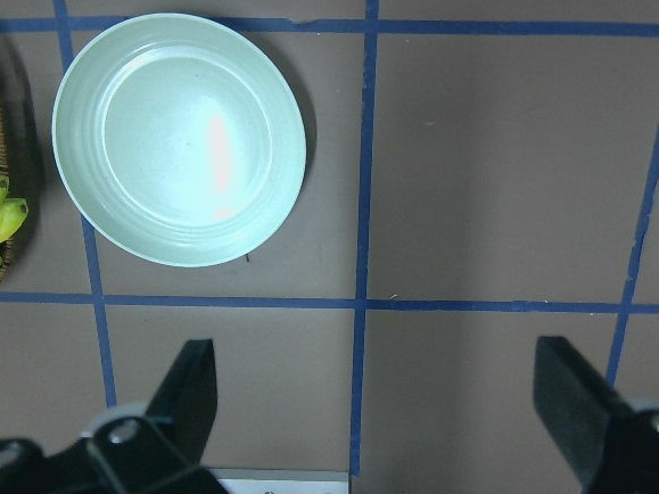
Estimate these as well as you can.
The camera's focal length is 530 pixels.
Query: How wide is the plate at (179, 126), so I know how far to open the claw? Tell me briefly.
Result: Roughly 7.6 inches.
